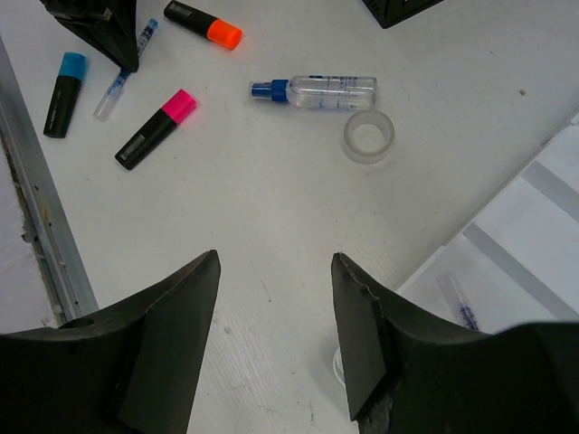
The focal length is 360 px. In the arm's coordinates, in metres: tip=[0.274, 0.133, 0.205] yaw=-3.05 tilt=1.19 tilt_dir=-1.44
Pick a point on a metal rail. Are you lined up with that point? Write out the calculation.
Metal rail: pixel (44, 244)
Where the gripper would land if lowered straight down: (301, 300)
Gap right in the picture ≈ -0.276 m
Gap up in the picture ≈ 0.057 m
Picture right, in the arm's axes = (cos(yaw), sin(yaw)) = (cos(-3.05), sin(-3.05)) = (-0.996, -0.091)
Picture up, in the arm's axes = (-sin(yaw), cos(yaw)) = (0.091, -0.996)
Move = gap right * picture right + gap up * picture up = -0.276 * (-0.996, -0.091) + 0.057 * (0.091, -0.996) = (0.280, -0.032) m
Target = tip + move = (0.274, 0.133) + (0.280, -0.032) = (0.554, 0.101) m
Distance to move = sqrt(0.280^2 + (-0.032)^2) = 0.282 m
Lined up (within 0.02 m)? 0.282 >= 0.02, so no
